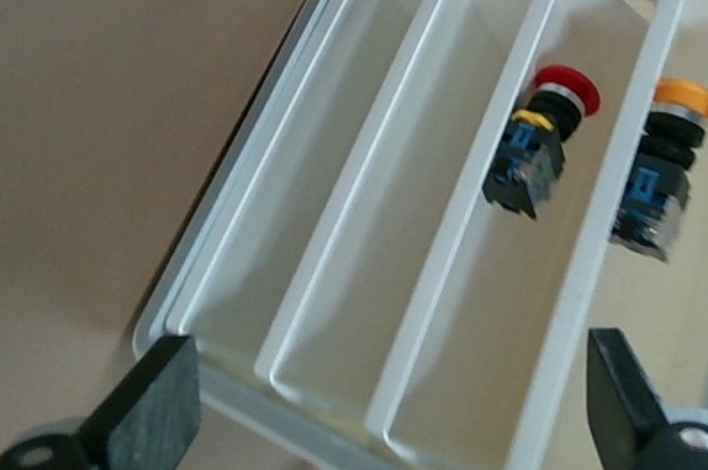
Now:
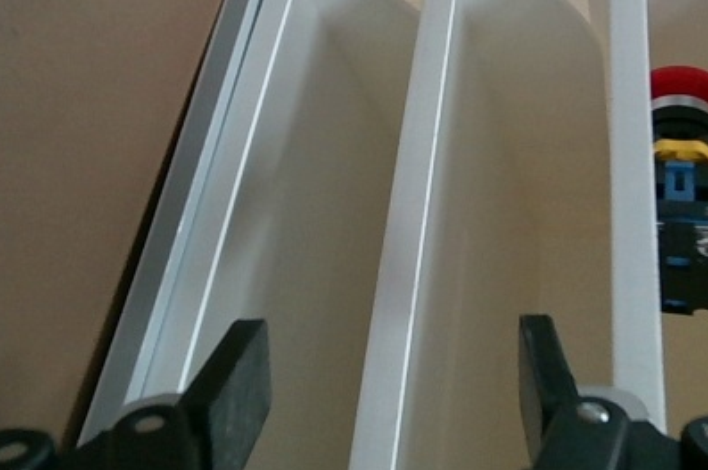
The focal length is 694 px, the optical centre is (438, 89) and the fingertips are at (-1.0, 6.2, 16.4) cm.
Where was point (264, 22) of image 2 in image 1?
out of view
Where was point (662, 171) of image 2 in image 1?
[514, 128]
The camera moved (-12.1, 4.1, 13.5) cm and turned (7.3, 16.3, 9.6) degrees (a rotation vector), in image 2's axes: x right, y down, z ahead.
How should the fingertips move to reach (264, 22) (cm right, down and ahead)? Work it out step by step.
In image 1: out of view, so can't triangulate
Estimated depth ~ 26.5 cm
Right of the camera = (x - centre x) * depth / focal length = (264 - 438) * 26.5 / 694 = -6.6 cm
Down from the camera = (y - centre y) * depth / focal length = (22 - 89) * 26.5 / 694 = -2.6 cm
From the fingertips = (right, down, depth) - fingertips = (-6.6, -2.6, 26.5) - (-1.0, 6.2, 16.4) = (-5.6, -8.8, 10.1) cm
Between the fingers? no
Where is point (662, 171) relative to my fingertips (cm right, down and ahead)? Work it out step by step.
In image 1: (514, 128)
Lens distortion: small
Without the rotation = (514, 128) rotated by (-7.3, -16.3, -9.6) degrees = (329, 222)
Parallax in x = 329 - 662 = -333 px
Pixels from centre = 329 - 438 = -109 px
Depth = (focal length * move right - pixels from centre * move ahead) / parallax = (694 * (-12.1) - (-109) * 13.5) / (-333) = (-8397.4 - (-1471.5)) / (-333) = -6925.9 / (-333) = 20.8 cm
Right of the camera = (x - centre x) * depth / focal length = (662 - 438) * 20.8 / 694 = 6.7 cm
Down from the camera = (y - centre y) * depth / focal length = (171 - 89) * 20.8 / 694 = 2.5 cm
From the fingertips = (right, down, depth) - fingertips = (6.7, 2.5, 20.8) - (-1.0, 6.2, 16.4) = (7.7, -3.7, 4.4) cm
Between the fingers? no
